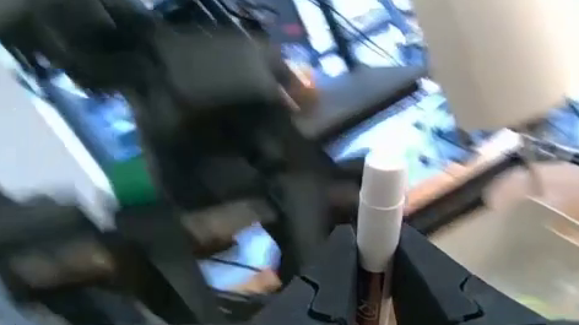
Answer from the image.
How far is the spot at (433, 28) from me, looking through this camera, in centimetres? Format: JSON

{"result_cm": 43}

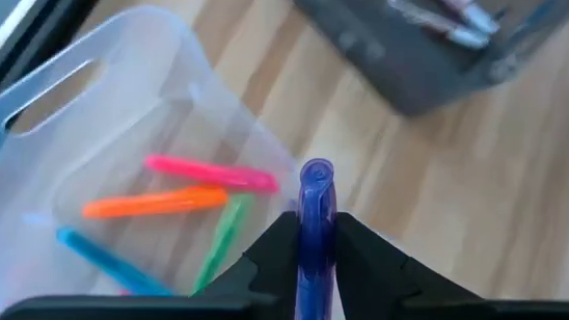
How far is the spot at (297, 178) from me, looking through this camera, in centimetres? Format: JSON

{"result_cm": 23}

